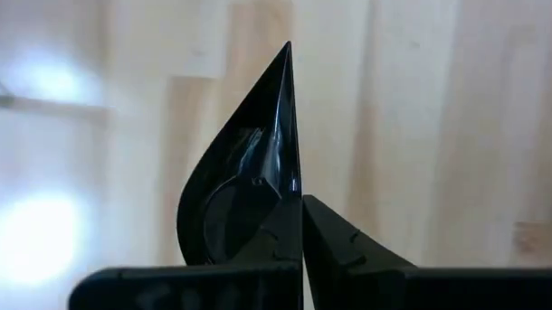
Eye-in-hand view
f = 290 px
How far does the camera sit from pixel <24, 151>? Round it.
About 24 cm
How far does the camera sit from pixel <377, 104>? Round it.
About 19 cm
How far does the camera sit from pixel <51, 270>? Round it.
About 23 cm
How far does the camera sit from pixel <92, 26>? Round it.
About 22 cm
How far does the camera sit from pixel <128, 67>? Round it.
About 22 cm
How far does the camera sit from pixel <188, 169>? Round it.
About 21 cm
